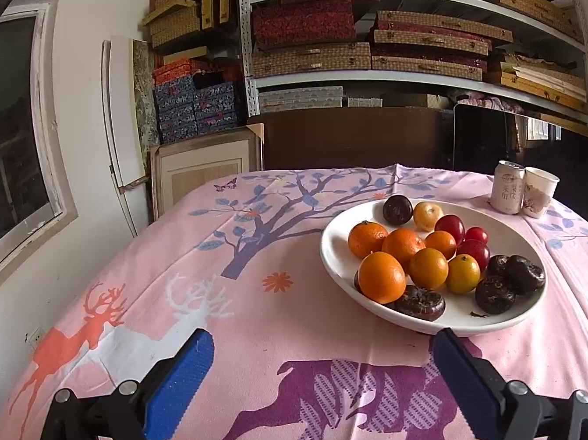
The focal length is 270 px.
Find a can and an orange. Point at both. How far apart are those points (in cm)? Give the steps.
Can: pixel (507, 189), depth ≈ 38.9 cm
Orange: pixel (381, 274), depth ≈ 19.7 cm
Difference in the image plane ≈ 31.6 cm
Depth difference = 38.9 - 19.7 = 19.2 cm
Distance = sqrt(difference in the image plane^2 + depth difference^2) = sqrt(31.6^2 + 19.2^2) = 37.0 cm
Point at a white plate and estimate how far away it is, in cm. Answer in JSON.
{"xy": [454, 319], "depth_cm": 21.1}
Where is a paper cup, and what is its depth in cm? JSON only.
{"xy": [541, 183], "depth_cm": 34.7}
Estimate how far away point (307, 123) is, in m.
1.111
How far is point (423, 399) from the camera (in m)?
0.163
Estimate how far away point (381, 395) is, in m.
0.170
